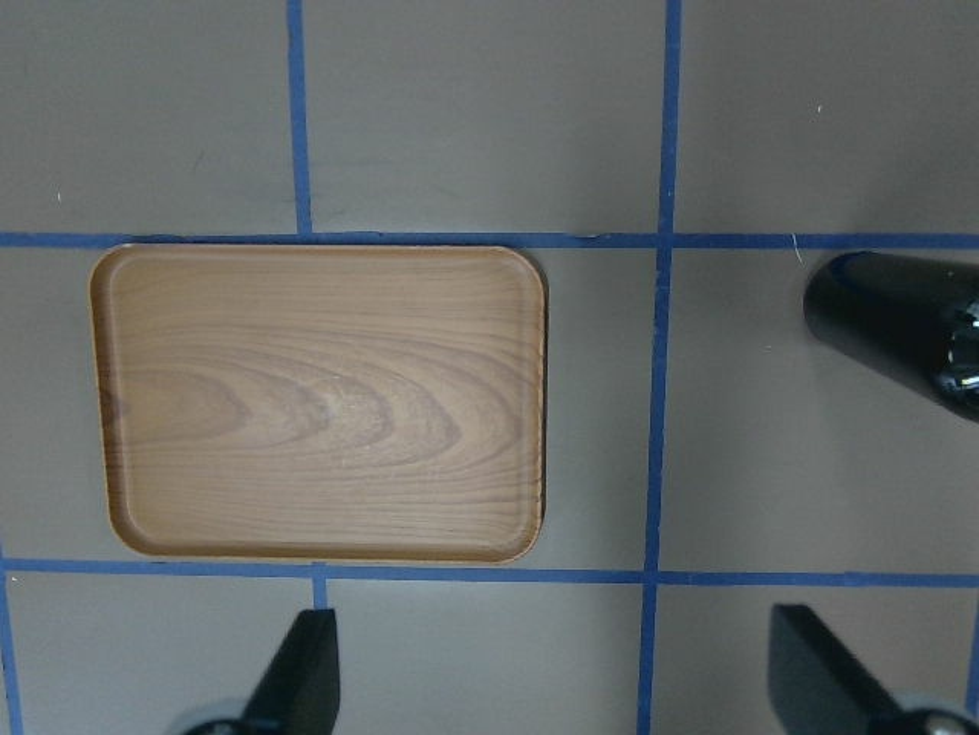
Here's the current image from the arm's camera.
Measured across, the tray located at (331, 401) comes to 312 millimeters.
